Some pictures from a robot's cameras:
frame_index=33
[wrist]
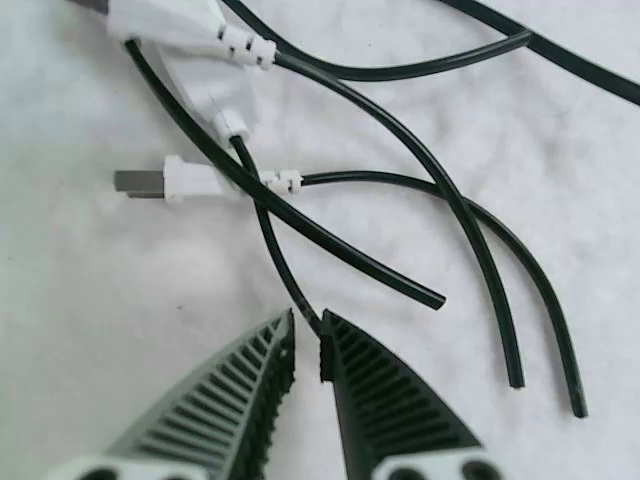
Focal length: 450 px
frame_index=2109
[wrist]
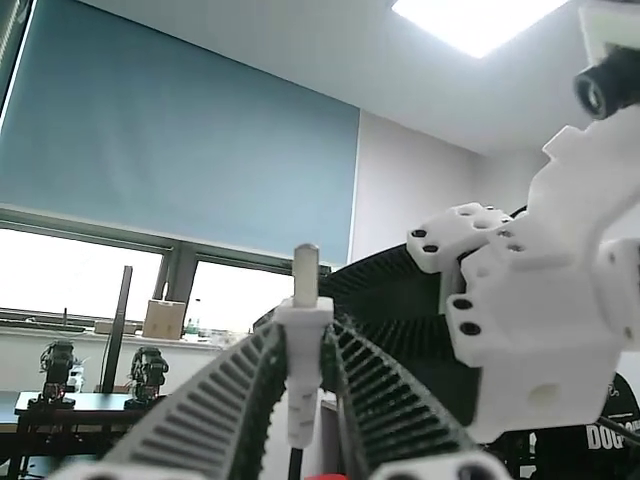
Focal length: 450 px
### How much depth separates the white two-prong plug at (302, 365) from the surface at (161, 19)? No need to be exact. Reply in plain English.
Depth-wise, the surface at (161, 19) exceeds the white two-prong plug at (302, 365) by 189 centimetres.

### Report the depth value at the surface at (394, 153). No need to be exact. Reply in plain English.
The camera depth at the surface at (394, 153) is 264 centimetres.

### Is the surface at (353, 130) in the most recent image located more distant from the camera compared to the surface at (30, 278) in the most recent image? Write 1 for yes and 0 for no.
1

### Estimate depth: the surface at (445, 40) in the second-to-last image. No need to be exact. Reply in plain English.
Relative to the camera, the surface at (445, 40) in the second-to-last image sits at a depth of 14 centimetres.

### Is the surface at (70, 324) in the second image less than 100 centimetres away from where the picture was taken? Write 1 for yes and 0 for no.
0

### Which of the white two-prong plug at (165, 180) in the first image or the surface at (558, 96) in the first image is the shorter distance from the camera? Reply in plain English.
Of the white two-prong plug at (165, 180) in the first image and the surface at (558, 96) in the first image, the lower depth value goes to the white two-prong plug at (165, 180) in the first image.

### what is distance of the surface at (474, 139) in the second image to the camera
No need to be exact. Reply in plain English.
The camera is separated from the surface at (474, 139) in the second image by 279 centimetres.

